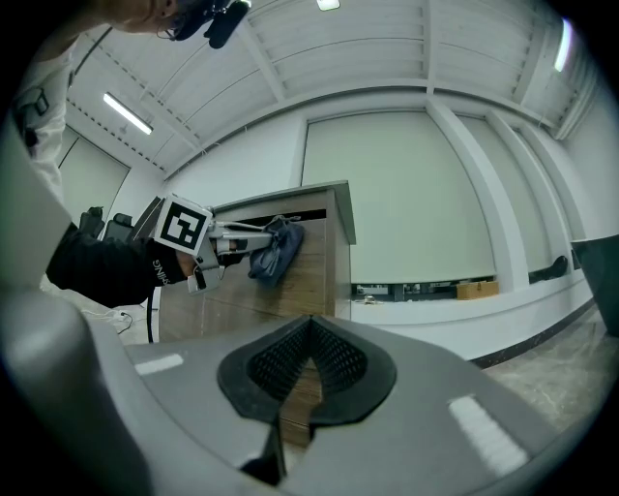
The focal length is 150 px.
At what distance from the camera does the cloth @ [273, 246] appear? 11.0 inches.
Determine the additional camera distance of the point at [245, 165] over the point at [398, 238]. 18.9 inches.
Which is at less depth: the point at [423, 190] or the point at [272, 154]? The point at [423, 190].
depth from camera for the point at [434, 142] 39.6 inches.
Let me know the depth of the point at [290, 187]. 44.6 inches.
